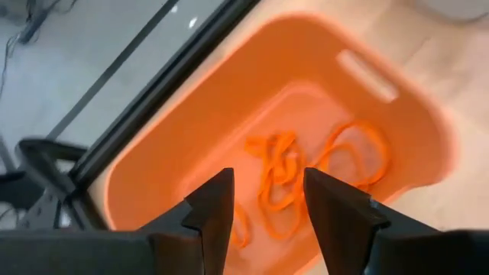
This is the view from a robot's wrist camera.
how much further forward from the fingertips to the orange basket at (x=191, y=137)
Only counting the approach direction, the orange basket at (x=191, y=137) is forward of the fingertip plane by 10.6 centimeters.
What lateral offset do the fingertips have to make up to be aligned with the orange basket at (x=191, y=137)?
The side-to-side move that centers the gripper on the orange basket at (x=191, y=137) is 5.8 centimeters to the left.
